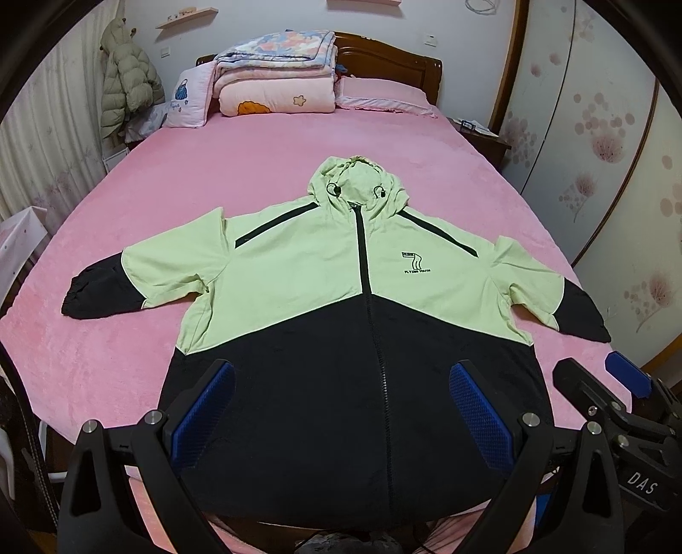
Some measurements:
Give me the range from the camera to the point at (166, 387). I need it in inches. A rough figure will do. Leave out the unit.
11
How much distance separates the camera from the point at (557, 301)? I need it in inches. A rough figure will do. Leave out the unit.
16
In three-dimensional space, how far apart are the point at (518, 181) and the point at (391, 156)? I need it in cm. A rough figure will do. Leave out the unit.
130
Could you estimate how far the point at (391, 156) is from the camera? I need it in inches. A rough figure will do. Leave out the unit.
32
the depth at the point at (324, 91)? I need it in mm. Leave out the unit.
1025
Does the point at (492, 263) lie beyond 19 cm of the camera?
Yes.
